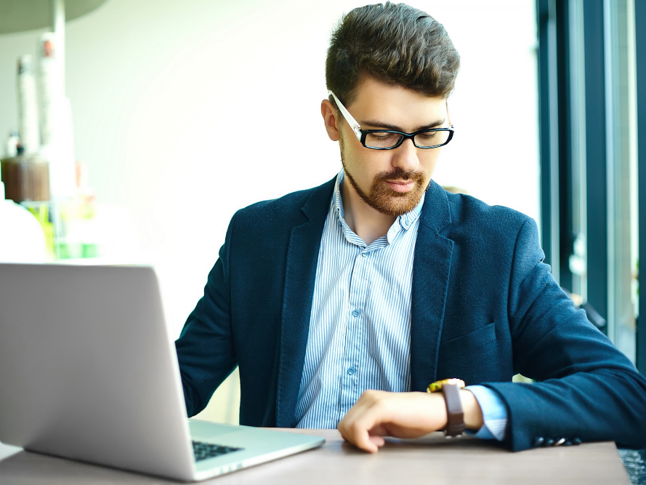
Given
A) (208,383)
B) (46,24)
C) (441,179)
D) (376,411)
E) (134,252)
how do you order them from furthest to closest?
(441,179) > (134,252) > (46,24) > (208,383) > (376,411)

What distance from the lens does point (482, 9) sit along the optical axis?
3526 millimetres

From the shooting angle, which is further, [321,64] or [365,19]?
[321,64]

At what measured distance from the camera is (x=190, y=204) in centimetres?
381

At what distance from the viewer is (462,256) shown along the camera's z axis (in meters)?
1.25

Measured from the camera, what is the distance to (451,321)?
1219 mm

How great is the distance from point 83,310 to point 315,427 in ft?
2.06

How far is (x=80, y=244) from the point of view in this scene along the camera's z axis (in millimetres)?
2322

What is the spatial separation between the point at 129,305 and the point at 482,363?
2.34ft

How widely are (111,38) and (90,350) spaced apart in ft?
11.3

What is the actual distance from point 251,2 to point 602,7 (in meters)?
1.96

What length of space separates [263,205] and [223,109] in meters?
2.48

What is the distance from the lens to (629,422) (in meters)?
0.91

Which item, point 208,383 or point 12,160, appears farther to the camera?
point 12,160

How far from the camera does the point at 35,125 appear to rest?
2.19 metres

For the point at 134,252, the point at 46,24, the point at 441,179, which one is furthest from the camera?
the point at 441,179

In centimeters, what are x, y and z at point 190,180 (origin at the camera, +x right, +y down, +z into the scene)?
(-77, -36, 382)

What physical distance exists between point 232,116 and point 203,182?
0.41 metres

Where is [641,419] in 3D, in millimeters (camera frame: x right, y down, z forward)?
(442, 245, 915)

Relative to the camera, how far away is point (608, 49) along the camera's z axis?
8.35ft

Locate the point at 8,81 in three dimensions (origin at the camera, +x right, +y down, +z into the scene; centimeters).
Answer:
(-176, -90, 366)

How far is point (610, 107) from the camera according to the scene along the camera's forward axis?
99.9 inches

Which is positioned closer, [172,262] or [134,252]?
[134,252]
